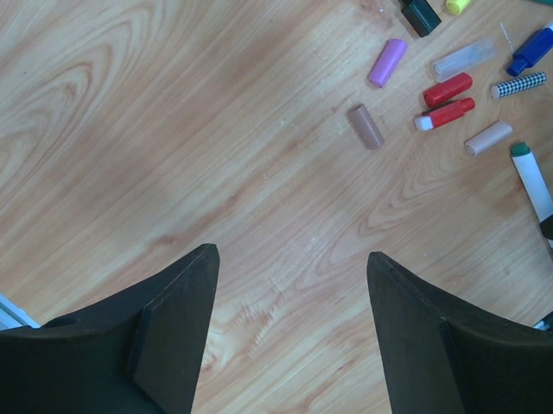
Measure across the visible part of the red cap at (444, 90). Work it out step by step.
Real size ≈ 3.3 cm
Opposite edges: (425, 101), (470, 77)
Size in the image = √((470 - 425)² + (101 - 77)²) = 51 px
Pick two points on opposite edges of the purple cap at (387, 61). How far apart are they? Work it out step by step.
Real size ≈ 3.2 cm
Opposite edges: (374, 84), (401, 39)
Size in the image = √((401 - 374)² + (84 - 39)²) = 52 px
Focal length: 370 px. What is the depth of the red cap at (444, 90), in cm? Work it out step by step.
Distance from the camera = focal length · real size / size in the image = 370 · 3.3 / 51 = 23.9 cm
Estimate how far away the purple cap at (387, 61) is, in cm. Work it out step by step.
Distance from the camera = focal length · real size / size in the image = 370 · 3.2 / 52 = 22.8 cm
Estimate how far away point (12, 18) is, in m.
0.22
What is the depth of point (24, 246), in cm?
25.5
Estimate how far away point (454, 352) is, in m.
0.07
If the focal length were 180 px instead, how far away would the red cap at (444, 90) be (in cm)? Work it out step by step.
Distance from the camera = focal length · real size / size in the image = 180 · 3.3 / 51 = 11.6 cm
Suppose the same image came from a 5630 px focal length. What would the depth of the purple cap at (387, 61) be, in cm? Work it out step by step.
Distance from the camera = focal length · real size / size in the image = 5630 · 3.2 / 52 = 346.5 cm
